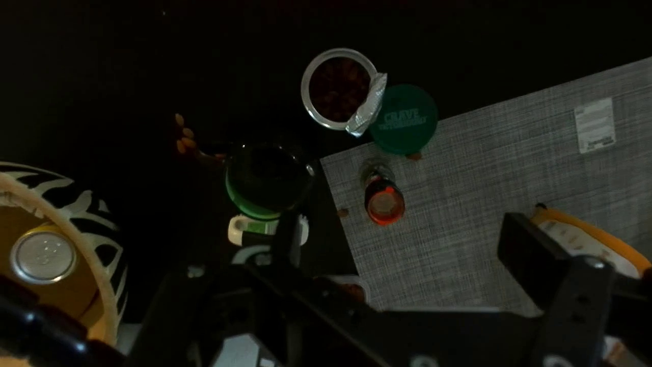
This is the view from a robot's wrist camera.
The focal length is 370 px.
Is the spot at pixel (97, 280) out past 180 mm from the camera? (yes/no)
Yes.

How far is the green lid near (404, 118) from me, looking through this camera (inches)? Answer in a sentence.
The green lid near (404, 118) has a depth from the camera of 18.4 in.

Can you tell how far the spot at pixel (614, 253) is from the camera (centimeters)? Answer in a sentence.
The z-distance from the camera to the spot at pixel (614, 253) is 38.4 cm.

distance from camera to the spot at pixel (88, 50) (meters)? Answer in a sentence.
The estimated depth of the spot at pixel (88, 50) from the camera is 0.452 m.

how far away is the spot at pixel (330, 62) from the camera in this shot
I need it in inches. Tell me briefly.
The depth of the spot at pixel (330, 62) is 16.1 in.

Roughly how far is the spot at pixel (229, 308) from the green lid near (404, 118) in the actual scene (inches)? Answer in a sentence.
The spot at pixel (229, 308) and the green lid near (404, 118) sit about 15.5 in from each other.

